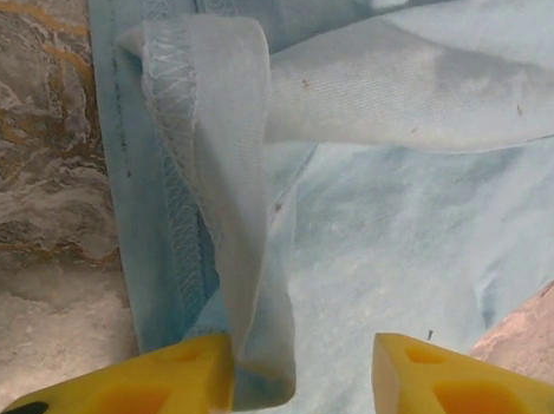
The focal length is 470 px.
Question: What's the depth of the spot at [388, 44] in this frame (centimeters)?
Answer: 12.9 cm from the camera.

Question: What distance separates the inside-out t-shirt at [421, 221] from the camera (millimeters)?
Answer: Maybe 153 mm.

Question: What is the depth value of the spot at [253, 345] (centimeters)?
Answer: 8.3 cm or so.

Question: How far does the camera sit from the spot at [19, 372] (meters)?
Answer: The camera is 0.108 m from the spot at [19, 372].

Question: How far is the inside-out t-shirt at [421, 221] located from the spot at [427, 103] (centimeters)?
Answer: Roughly 4.2 cm.

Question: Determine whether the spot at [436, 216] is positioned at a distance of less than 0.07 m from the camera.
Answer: nope

